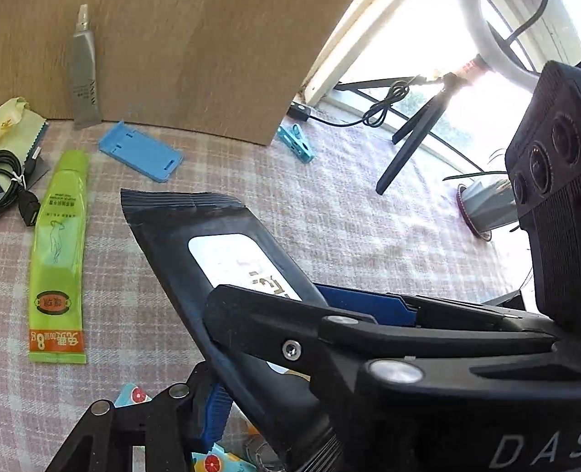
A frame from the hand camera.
From the camera's viewpoint, the farther of the pack at pixel (197, 245) and the table at pixel (352, 227) is the table.
Along the camera's viewing axis, the fruit-print tube at pixel (225, 468) is 126 millimetres out.
The spot at pixel (205, 262) appears at a camera distance of 107 millimetres.
The additional distance from the camera to the spot at pixel (357, 279), beyond the spot at pixel (123, 169), is 64 millimetres.
From the fruit-print tube at pixel (225, 468) to the table at pixel (352, 227) it is 254 millimetres.
